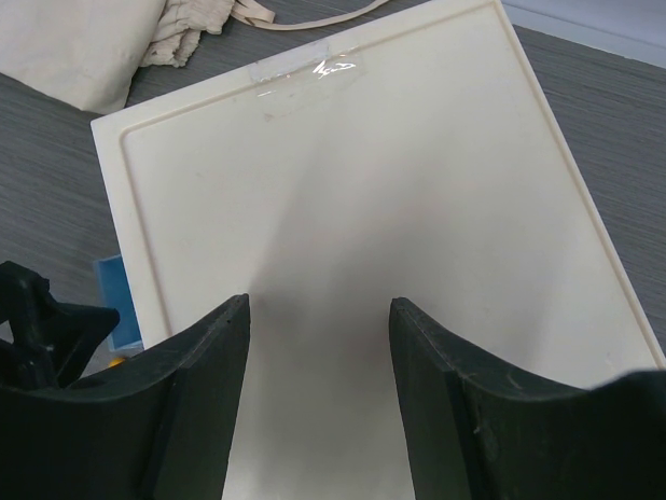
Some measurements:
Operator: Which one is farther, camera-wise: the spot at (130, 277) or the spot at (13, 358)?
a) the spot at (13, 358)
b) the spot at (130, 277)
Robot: a
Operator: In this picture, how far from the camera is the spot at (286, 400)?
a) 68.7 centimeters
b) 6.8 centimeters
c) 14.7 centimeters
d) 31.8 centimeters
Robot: c
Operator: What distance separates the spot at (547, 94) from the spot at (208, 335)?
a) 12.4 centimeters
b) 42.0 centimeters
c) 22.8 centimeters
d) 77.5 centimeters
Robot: b
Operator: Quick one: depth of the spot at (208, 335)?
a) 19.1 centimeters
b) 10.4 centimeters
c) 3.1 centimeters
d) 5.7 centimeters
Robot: b
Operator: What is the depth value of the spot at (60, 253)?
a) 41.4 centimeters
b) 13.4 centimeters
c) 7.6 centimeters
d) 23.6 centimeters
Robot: a
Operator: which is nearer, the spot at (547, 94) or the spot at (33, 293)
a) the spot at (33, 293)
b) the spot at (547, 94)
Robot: a
